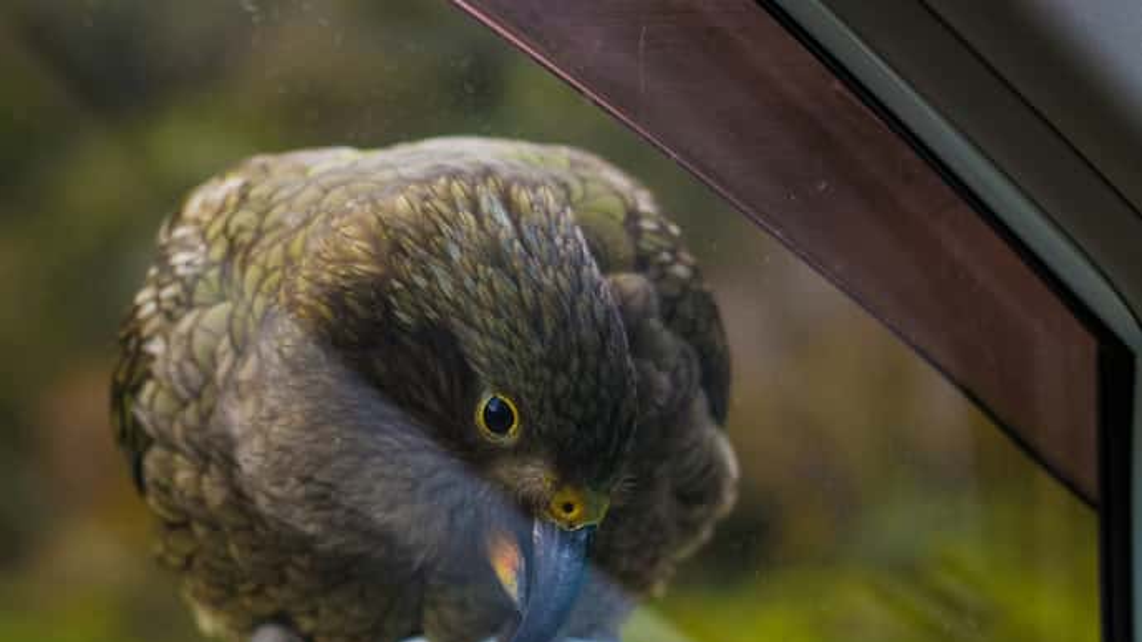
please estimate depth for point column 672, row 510 About 0.651 m.
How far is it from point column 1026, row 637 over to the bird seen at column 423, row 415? About 0.253 m.
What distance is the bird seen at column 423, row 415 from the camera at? About 0.590 m.
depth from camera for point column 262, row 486 About 0.628 m.
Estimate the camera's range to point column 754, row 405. About 0.657 m.
